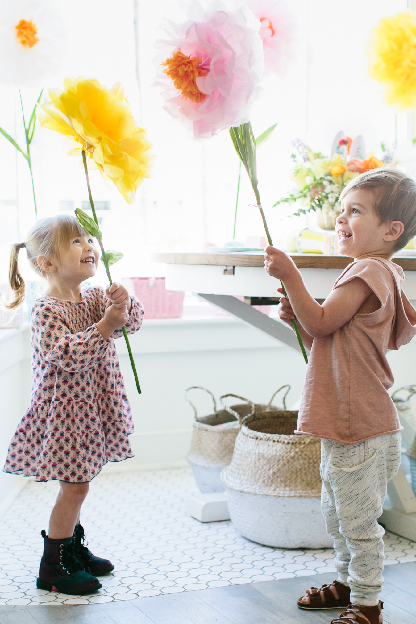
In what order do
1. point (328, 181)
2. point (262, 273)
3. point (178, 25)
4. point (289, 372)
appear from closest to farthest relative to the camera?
point (178, 25), point (262, 273), point (328, 181), point (289, 372)

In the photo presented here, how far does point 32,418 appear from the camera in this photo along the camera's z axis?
5.56 feet

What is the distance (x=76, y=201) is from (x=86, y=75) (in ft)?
1.77

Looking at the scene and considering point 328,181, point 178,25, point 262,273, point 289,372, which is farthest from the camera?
point 289,372

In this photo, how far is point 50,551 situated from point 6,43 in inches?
57.7

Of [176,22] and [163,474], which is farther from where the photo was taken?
[163,474]

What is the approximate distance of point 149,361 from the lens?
2836mm

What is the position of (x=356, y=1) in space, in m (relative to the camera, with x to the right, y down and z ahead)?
(0.68, -1.41, 3.14)

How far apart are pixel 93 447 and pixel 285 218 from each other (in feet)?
3.05

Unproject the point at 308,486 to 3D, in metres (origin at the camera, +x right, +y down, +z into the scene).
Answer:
(0.27, 0.48, 1.91)

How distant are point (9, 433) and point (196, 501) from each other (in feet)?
2.36

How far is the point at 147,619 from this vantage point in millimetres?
1545

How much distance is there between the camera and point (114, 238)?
2956 millimetres

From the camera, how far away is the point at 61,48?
2192mm

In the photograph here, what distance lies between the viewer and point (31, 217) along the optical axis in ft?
9.14

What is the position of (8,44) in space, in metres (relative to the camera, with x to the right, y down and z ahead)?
(-0.60, -0.81, 2.09)

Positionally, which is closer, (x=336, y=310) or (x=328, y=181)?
(x=336, y=310)

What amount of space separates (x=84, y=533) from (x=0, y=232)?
47.0 inches

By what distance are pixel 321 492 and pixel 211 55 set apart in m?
1.13

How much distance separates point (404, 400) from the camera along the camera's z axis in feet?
7.99

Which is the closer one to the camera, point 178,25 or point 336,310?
point 178,25

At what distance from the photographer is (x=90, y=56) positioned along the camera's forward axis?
285 centimetres

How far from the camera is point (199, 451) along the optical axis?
2.31m
